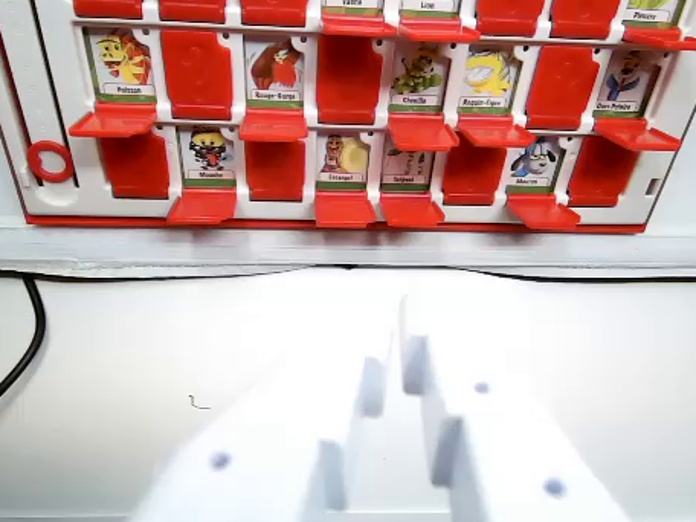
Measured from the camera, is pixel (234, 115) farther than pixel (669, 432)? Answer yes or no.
No
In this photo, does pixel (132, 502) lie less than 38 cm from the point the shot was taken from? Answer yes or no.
Yes
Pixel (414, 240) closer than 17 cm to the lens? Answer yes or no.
No
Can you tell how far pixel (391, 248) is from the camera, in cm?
27.6 cm
